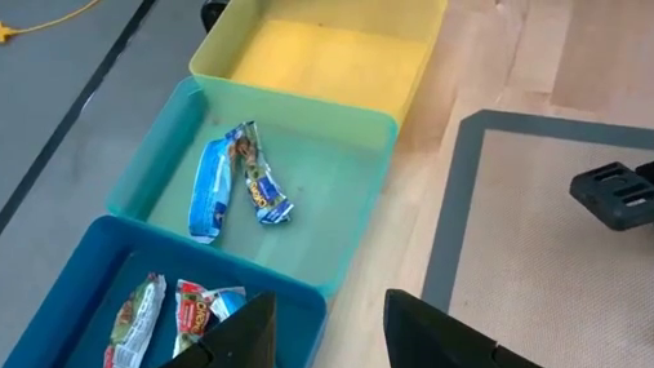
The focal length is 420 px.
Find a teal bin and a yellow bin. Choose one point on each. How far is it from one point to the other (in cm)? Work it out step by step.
Teal bin: pixel (325, 140), depth ≈ 47.1 cm
Yellow bin: pixel (337, 51), depth ≈ 53.6 cm
Difference across the image ≈ 13.2 cm
Depth difference = 53.6 − 47.1 = 6.5 cm
Total distance = √(difference across the image² + depth difference²) = √(13.2² + 6.5²) = 14.7 cm
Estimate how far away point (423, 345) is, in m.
0.079
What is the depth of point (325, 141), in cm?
47.2
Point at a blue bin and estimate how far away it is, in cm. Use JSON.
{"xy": [125, 249], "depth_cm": 46.1}
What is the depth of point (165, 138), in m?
0.479
